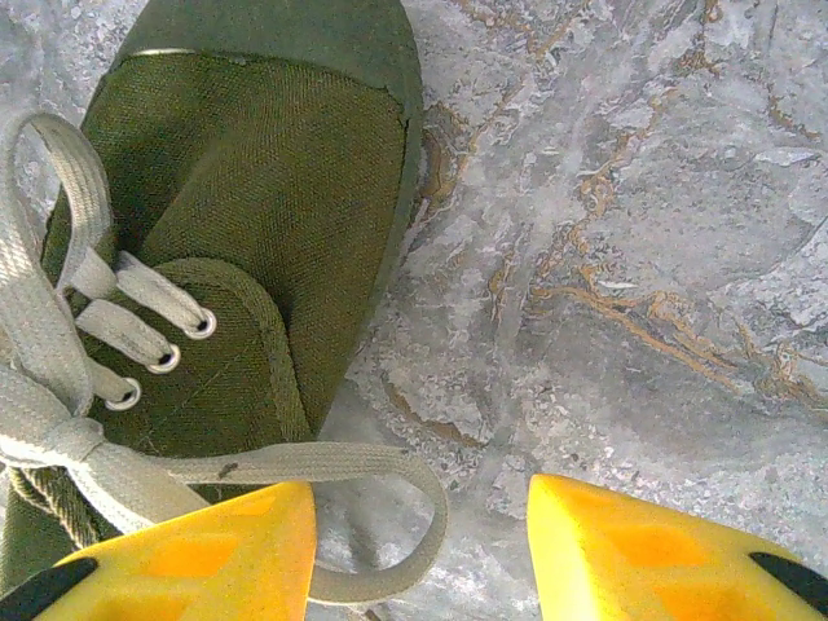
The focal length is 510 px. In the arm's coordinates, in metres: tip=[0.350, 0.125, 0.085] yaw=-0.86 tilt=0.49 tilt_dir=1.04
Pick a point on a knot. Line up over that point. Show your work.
Knot: at (73, 439)
Going straight down, the gripper lands at: (456, 425)
Gap right in the picture ~ -0.066 m
Gap up in the picture ~ 0.012 m (as if seen from straight overhead; perspective puts the point's pixel below the landing spot)
Picture right, in the arm's axes = (cos(yaw), sin(yaw)) = (cos(-0.86), sin(-0.86)) = (0.652, -0.758)
Picture up, in the arm's axes = (-sin(yaw), cos(yaw)) = (0.758, 0.652)
Move = gap right * picture right + gap up * picture up = -0.066 * (0.652, -0.758) + 0.012 * (0.758, 0.652) = (-0.034, 0.058) m
New position = tip + move = (0.350, 0.125) + (-0.034, 0.058) = (0.316, 0.183) m
Length of the move = sqrt((-0.034)**2 + 0.058**2) = 0.067 m
Lined up before the move (within 0.02 m)? 0.067 >= 0.02, so no
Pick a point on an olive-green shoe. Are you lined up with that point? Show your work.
Olive-green shoe: at (251, 126)
Going straight down, the gripper lands at: (456, 425)
Gap right in the picture ~ -0.047 m
Gap up in the picture ~ 0.084 m
Picture right, in the arm's axes = (cos(yaw), sin(yaw)) = (cos(-0.86), sin(-0.86)) = (0.652, -0.758)
Picture up, in the arm's axes = (-sin(yaw), cos(yaw)) = (0.758, 0.652)
Move = gap right * picture right + gap up * picture up = -0.047 * (0.652, -0.758) + 0.084 * (0.758, 0.652) = (0.033, 0.090) m
New position = tip + move = (0.350, 0.125) + (0.033, 0.090) = (0.383, 0.215) m
Length of the move = sqrt(0.033**2 + 0.090**2) = 0.096 m
Lined up (within 0.02 m)? 0.096 >= 0.02, so no
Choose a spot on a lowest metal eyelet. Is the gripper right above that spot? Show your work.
Lowest metal eyelet: at (131, 400)
Going straight down, the gripper lands at: (456, 425)
Gap right in the picture ~ -0.072 m
Gap up in the picture ~ 0.016 m
Picture right, in the arm's axes = (cos(yaw), sin(yaw)) = (cos(-0.86), sin(-0.86)) = (0.652, -0.758)
Picture up, in the arm's axes = (-sin(yaw), cos(yaw)) = (0.758, 0.652)
Move = gap right * picture right + gap up * picture up = -0.072 * (0.652, -0.758) + 0.016 * (0.758, 0.652) = (-0.035, 0.065) m
New position = tip + move = (0.350, 0.125) + (-0.035, 0.065) = (0.315, 0.190) m
Length of the move = sqrt((-0.035)**2 + 0.065**2) = 0.074 m
Lined up (within 0.02 m)? 0.074 >= 0.02, so no
